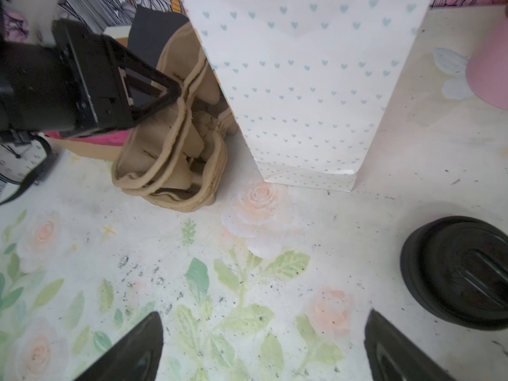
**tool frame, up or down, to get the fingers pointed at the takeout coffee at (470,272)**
In the end effector's frame, pointing straight at the takeout coffee at (470,272) requires the gripper to move down.

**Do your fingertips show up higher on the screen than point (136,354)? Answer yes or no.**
Yes.

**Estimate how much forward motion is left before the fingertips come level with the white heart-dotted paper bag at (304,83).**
Roughly 8.9 cm.

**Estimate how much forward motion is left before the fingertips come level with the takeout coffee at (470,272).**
Roughly 6.9 cm.

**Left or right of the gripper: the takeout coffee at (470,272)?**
Confirmed: right.

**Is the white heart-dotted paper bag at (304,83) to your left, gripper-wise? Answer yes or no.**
no

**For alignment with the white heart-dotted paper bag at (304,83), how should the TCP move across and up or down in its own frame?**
You'd move 2.8 cm to the right and 8.9 cm up.

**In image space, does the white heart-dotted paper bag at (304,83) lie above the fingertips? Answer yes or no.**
Yes.

